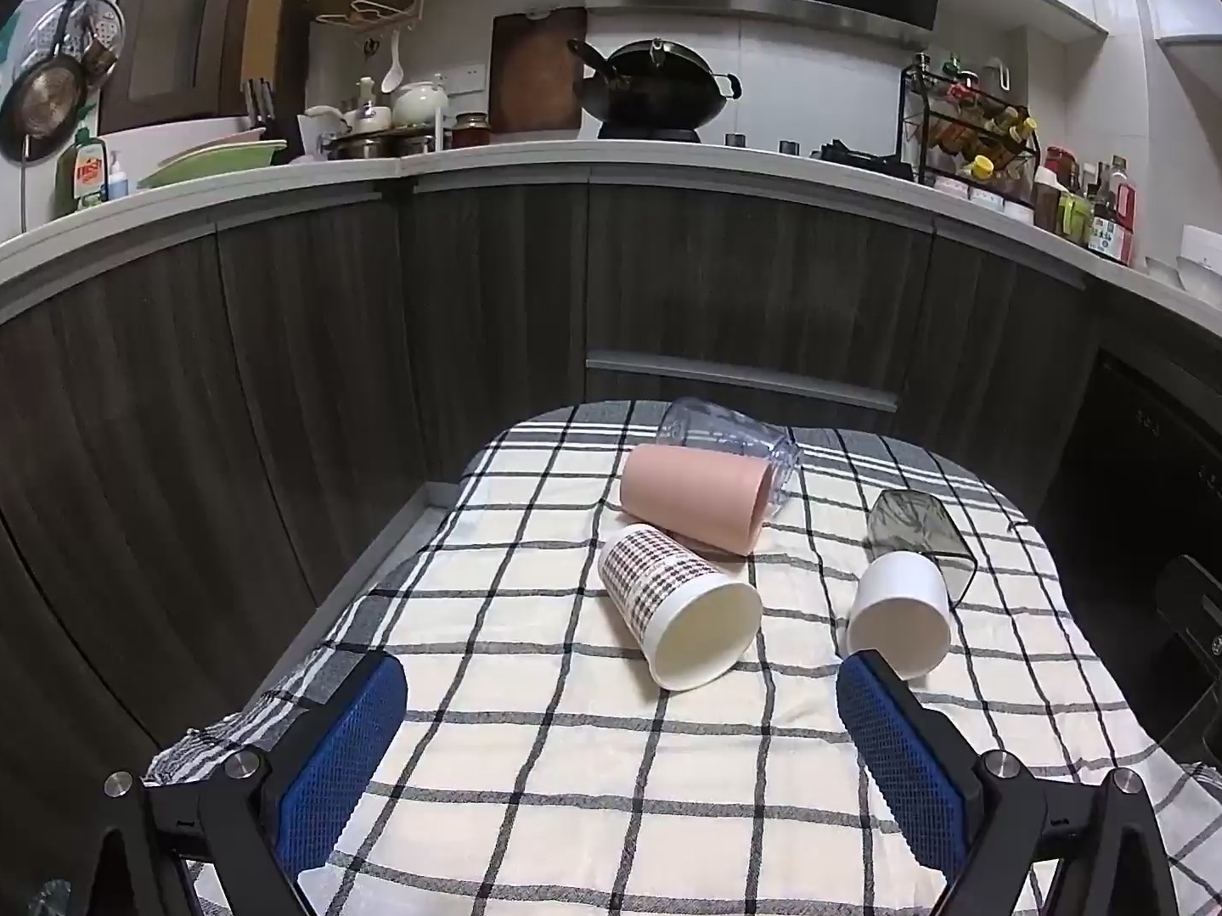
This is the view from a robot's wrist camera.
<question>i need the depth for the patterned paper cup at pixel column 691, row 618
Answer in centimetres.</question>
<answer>26.5</answer>
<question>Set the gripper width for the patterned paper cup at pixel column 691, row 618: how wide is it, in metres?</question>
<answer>0.060</answer>
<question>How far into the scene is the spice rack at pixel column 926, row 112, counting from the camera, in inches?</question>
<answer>30.3</answer>
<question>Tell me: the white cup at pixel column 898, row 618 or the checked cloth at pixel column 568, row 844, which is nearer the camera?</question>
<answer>checked cloth</answer>
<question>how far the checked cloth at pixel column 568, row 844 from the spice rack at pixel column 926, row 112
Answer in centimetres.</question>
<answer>138.8</answer>
